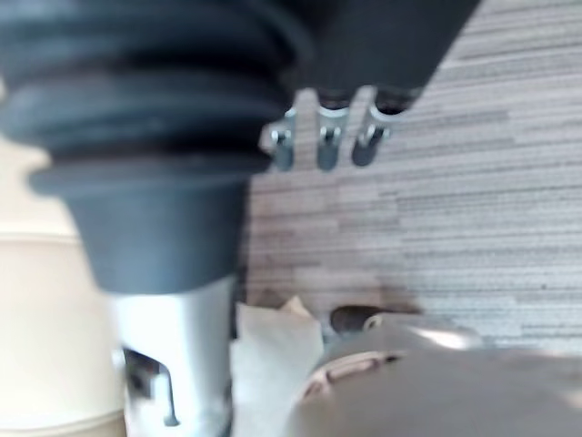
the surface at (329, 361) to the white cushion seen at (273, 355) straight line:
21.7 cm
viewer distance to the surface at (82, 309):
27.9 cm
distance from camera to the white cushion seen at (273, 355):
35.3 cm
farther item, the surface at (305, 240) vs the surface at (65, 189):
The surface at (305, 240)
the surface at (163, 149) camera range:
5.8 cm
the surface at (444, 193) depth value:
59.0 cm
